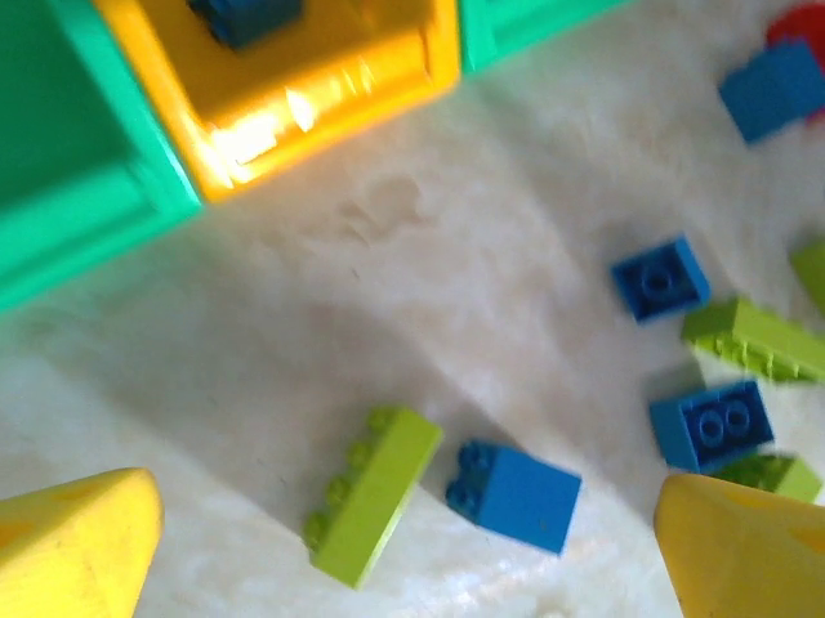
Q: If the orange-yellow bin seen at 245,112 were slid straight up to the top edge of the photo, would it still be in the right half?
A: no
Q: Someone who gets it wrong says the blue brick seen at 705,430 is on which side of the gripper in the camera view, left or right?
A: left
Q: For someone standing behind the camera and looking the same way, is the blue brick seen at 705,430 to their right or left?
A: right
